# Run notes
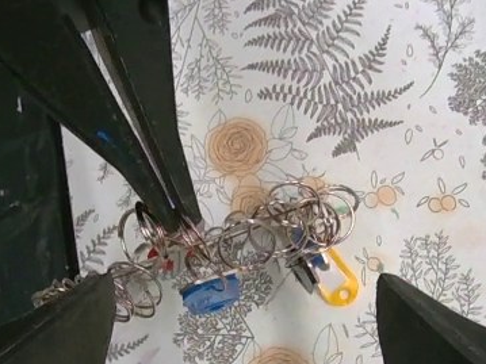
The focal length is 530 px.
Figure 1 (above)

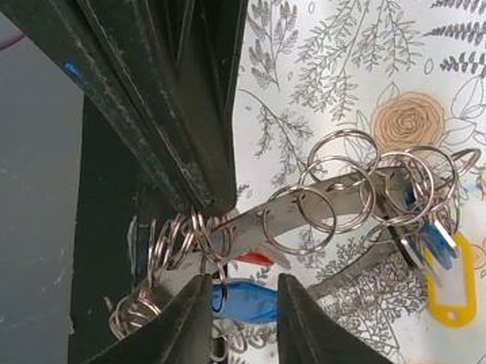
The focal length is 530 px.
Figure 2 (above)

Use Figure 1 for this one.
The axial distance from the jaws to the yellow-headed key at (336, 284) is 91mm.
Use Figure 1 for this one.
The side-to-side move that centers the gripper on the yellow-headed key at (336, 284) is 53mm to the right.
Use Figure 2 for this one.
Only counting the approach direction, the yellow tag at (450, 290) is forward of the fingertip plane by 62mm.
